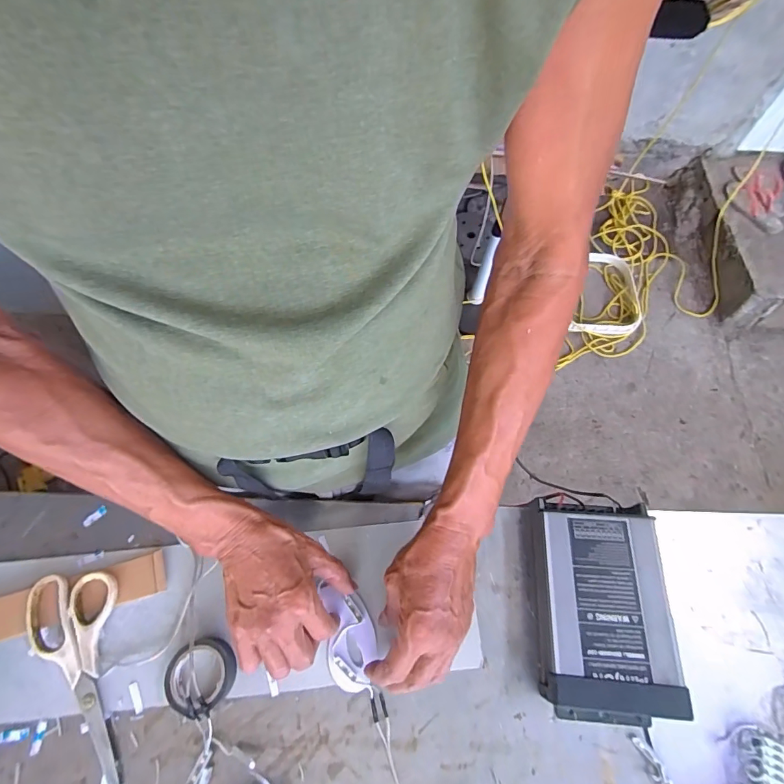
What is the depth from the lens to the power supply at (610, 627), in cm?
40.7
